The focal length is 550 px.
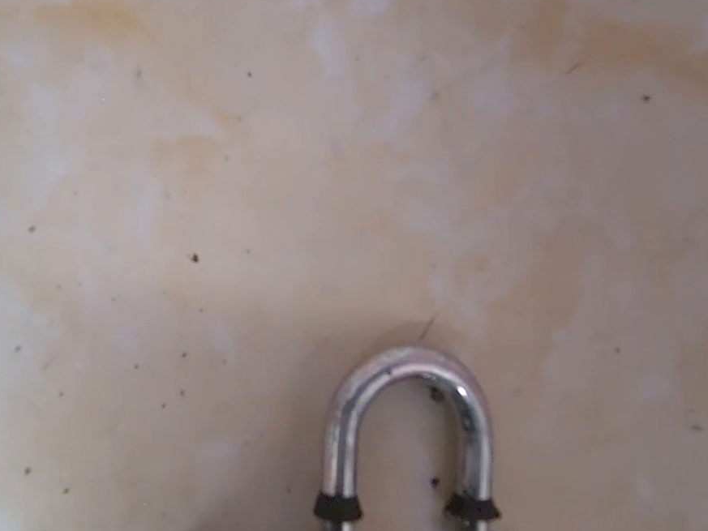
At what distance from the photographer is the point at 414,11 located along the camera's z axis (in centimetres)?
10.7

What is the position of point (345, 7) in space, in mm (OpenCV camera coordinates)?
(-3, -42, 103)

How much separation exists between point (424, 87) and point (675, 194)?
0.053 metres

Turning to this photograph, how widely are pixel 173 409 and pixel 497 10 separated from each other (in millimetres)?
89

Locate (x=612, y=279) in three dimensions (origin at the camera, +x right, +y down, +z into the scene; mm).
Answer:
(47, 3, 115)

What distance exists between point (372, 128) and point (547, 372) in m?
0.054

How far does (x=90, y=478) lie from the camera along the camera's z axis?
3.35 inches

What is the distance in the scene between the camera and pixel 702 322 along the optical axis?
0.120m

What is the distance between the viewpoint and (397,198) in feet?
0.340

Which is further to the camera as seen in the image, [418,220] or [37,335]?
[418,220]

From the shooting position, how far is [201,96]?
9.5 cm

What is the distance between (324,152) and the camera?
0.100 meters

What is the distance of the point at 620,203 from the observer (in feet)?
0.381

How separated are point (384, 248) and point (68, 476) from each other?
6.8 cm

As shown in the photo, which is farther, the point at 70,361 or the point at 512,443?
the point at 512,443

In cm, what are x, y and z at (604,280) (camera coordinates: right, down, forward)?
(4.6, 0.4, 11.4)

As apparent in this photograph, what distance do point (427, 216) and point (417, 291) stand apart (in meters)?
0.013

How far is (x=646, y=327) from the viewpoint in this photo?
117 mm

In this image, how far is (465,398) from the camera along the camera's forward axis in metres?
0.102
